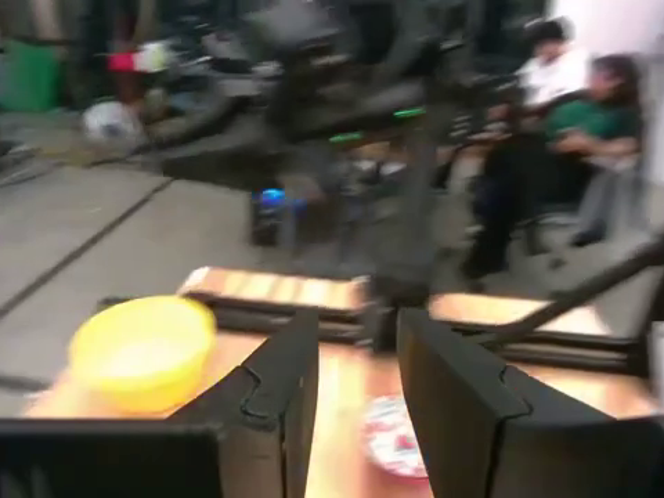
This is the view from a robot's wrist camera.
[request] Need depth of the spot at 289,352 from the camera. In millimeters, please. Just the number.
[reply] 79
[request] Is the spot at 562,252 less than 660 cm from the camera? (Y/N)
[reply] Y
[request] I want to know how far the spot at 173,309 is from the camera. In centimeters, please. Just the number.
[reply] 44.7
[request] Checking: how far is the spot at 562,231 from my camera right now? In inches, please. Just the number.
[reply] 101.3
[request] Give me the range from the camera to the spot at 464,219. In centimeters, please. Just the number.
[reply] 305.1
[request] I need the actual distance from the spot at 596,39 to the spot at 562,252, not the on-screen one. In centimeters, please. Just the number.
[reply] 243.1
